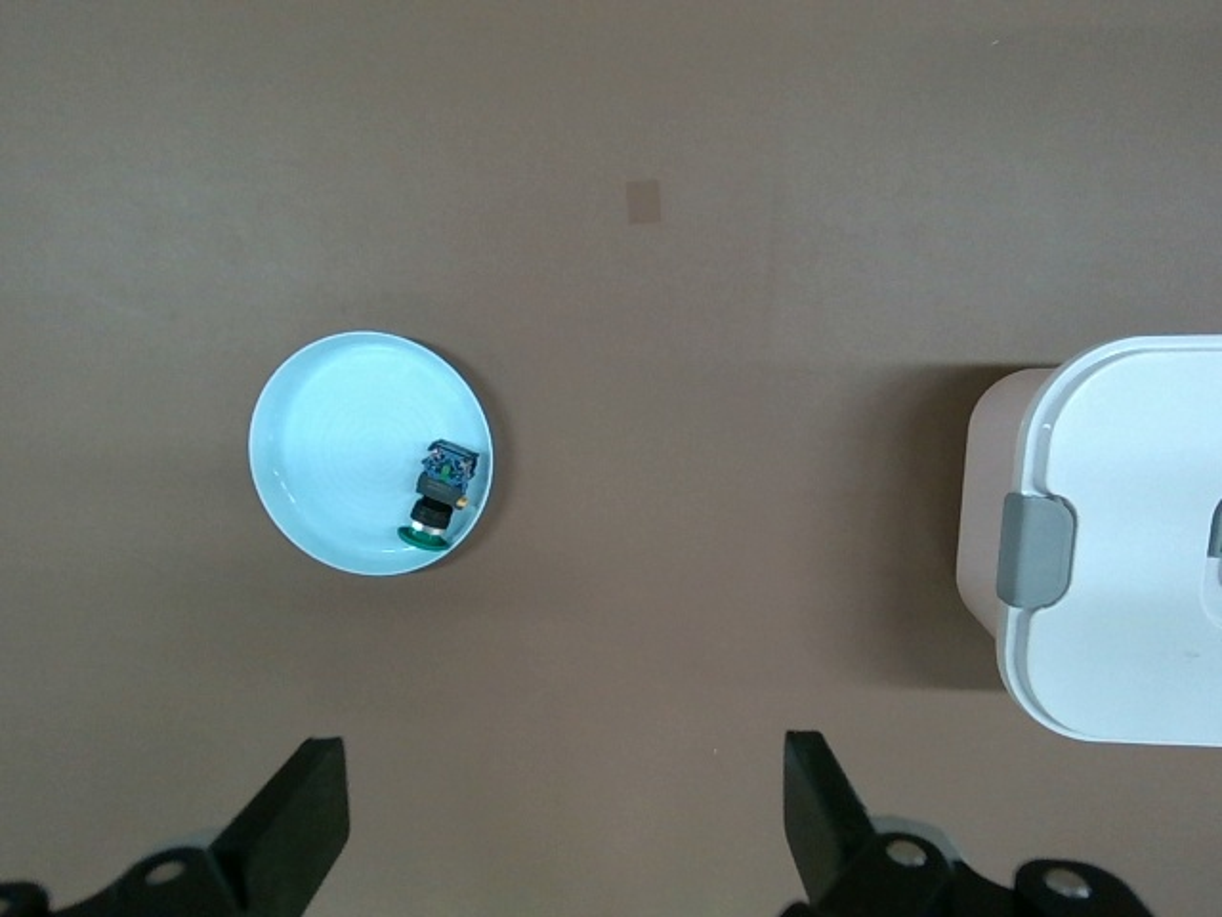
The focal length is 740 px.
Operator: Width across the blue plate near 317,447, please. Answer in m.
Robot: approximately 0.184 meters
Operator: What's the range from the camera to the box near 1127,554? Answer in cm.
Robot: approximately 40.8 centimeters
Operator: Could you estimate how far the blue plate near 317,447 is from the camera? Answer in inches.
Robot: approximately 22.5 inches
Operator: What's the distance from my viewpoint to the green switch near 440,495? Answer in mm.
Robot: approximately 542 millimeters
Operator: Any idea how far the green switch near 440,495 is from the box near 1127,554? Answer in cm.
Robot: approximately 43.5 centimeters
